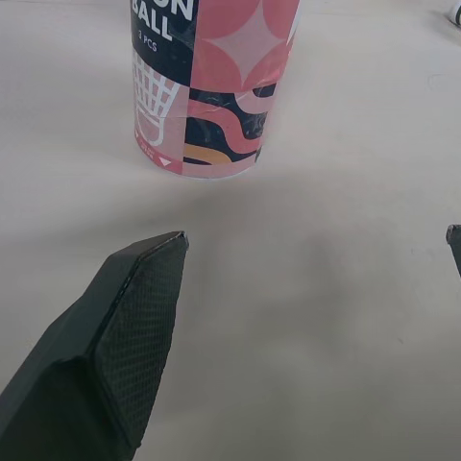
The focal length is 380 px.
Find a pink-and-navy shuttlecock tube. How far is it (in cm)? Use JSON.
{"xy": [210, 58], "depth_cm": 13.3}
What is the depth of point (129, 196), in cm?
16.6
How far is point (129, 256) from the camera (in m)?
0.076
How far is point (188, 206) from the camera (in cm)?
17.2
